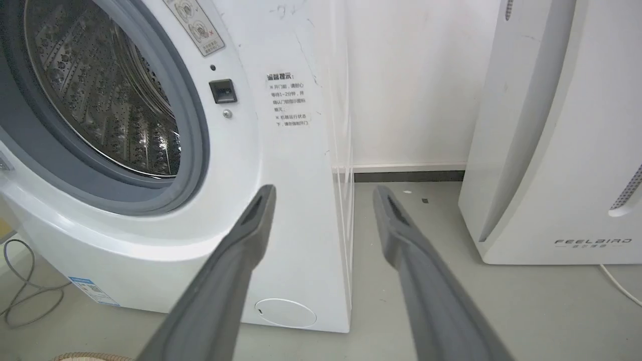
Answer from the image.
> How far is the point at (x=315, y=156) from me, looking through this camera?
About 245 mm.
> Range to the point at (x=370, y=224)?
About 726 mm.
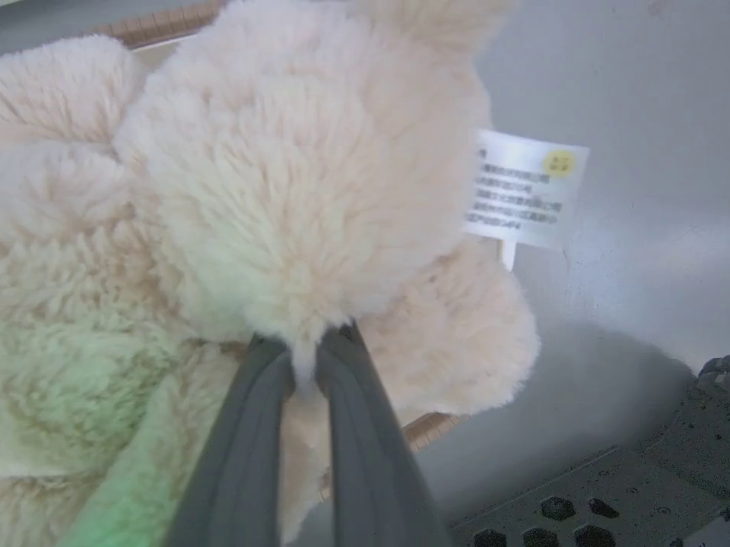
> How far is the point at (x=517, y=62) from me, looking through this camera?
About 382 mm.
> Range to the point at (x=689, y=258)?
About 446 mm.
